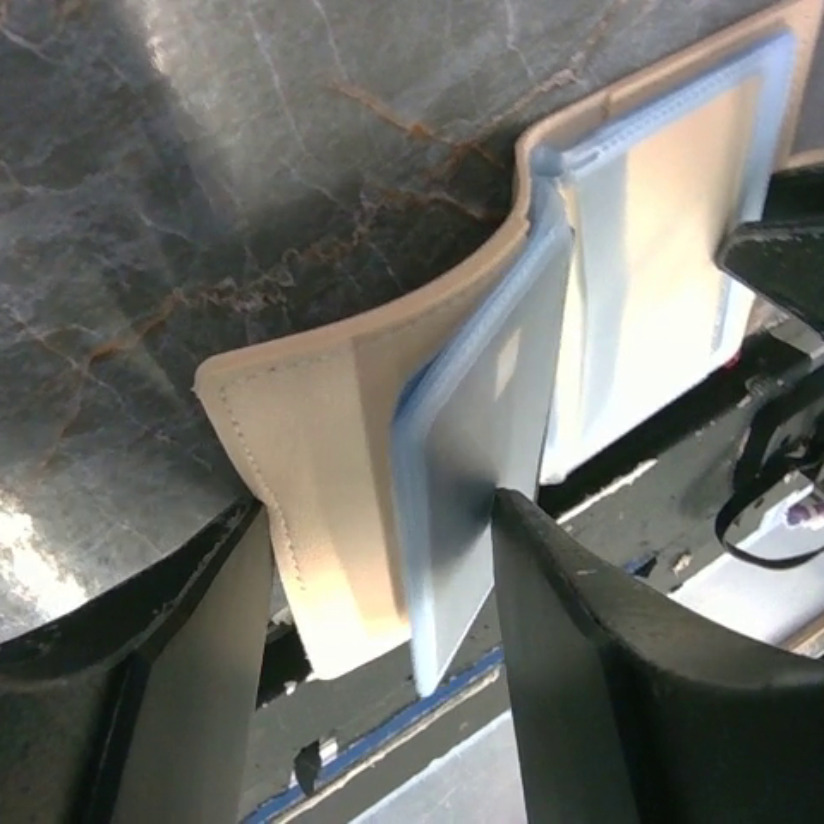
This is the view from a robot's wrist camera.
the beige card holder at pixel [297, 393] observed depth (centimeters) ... 13
